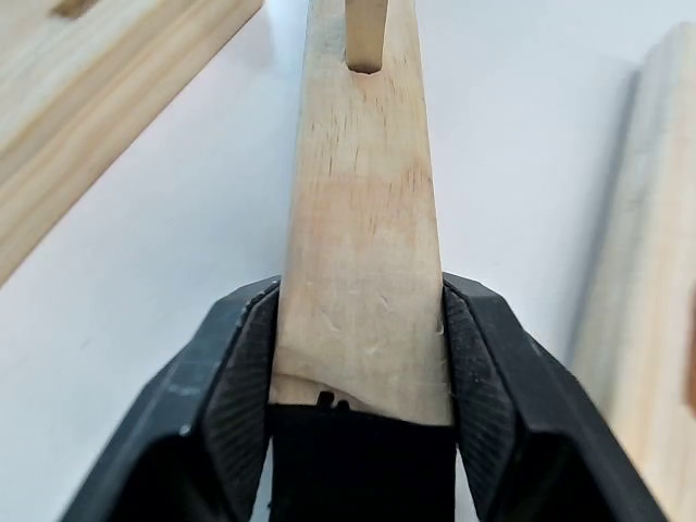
If I'm looking through this camera, how far away is the spot at (390, 353)?
1: 16 centimeters 2: 8 centimeters
-> 2: 8 centimeters
Depth reading at the spot at (50, 182)?
1: 12 centimeters 2: 4 centimeters 3: 7 centimeters 4: 20 centimeters
-> 1: 12 centimeters
How do the spot at (679, 153) and the spot at (485, 301) compare, which is closer to the camera?
1: the spot at (485, 301) 2: the spot at (679, 153)
-> 1: the spot at (485, 301)
